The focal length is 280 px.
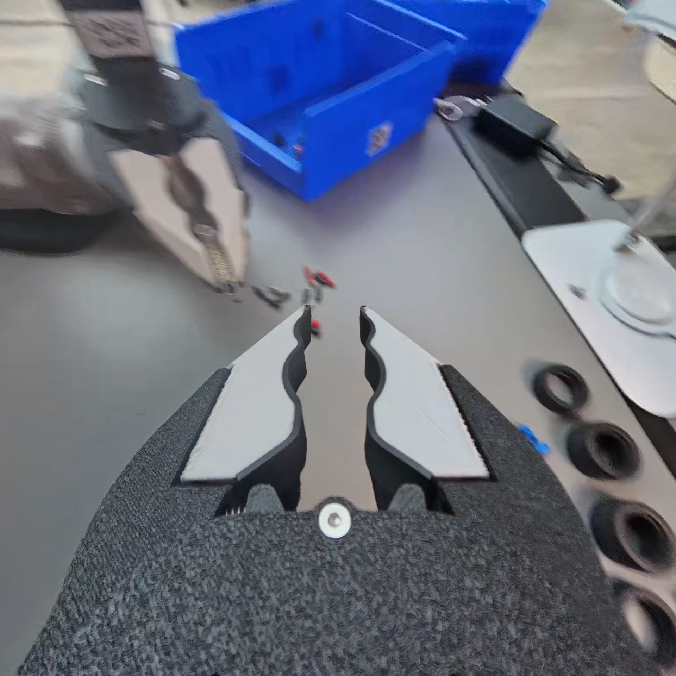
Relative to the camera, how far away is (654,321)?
0.292 m

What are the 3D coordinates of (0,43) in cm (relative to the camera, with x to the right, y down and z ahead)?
(-217.3, -189.2, 182.4)

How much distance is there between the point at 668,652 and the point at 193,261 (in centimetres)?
38.4

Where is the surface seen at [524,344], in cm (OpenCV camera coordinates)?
(18.6, 0.7, 28.3)

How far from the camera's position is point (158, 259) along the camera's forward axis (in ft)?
0.983

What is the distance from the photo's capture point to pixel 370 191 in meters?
0.371

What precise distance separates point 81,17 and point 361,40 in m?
0.432

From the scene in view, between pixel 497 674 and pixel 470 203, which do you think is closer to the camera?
pixel 497 674

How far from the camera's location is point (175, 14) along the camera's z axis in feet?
7.090

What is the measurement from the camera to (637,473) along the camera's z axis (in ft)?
0.693

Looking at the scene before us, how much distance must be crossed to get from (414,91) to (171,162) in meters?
0.319

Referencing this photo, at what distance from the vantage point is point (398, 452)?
0.068m

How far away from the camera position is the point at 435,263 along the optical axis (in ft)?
1.061

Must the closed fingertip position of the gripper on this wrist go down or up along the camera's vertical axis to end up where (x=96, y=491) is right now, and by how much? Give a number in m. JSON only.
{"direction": "down", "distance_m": 0.125}

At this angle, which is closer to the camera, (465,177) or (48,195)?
(48,195)

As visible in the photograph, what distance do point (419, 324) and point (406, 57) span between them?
40.8 centimetres

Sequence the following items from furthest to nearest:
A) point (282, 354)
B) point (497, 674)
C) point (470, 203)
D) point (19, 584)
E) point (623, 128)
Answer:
point (623, 128), point (470, 203), point (19, 584), point (282, 354), point (497, 674)

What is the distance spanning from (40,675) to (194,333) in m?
0.250

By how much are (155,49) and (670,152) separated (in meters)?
2.851

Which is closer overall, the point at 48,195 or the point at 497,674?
the point at 497,674

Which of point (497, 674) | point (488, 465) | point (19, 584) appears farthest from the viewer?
point (19, 584)

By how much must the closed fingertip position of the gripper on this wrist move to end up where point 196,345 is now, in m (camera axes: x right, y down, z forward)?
(-0.130, 0.021, 0.108)

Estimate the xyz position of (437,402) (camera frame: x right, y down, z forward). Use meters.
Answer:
(0.029, 0.019, 0.082)

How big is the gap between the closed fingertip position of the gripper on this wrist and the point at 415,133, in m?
0.432

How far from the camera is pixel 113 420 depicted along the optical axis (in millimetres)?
227

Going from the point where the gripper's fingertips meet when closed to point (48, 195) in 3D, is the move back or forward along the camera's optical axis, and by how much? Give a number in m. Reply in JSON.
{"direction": "forward", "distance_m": 0.115}

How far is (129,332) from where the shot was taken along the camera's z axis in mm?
261
